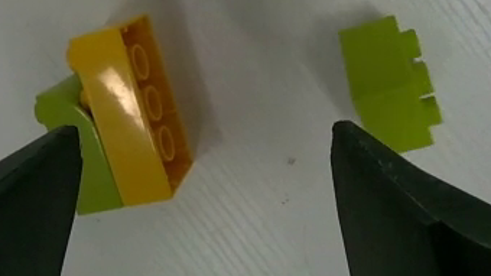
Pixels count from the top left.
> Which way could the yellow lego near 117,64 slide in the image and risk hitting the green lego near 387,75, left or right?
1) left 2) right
2
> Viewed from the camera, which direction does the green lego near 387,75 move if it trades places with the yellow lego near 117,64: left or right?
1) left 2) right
1
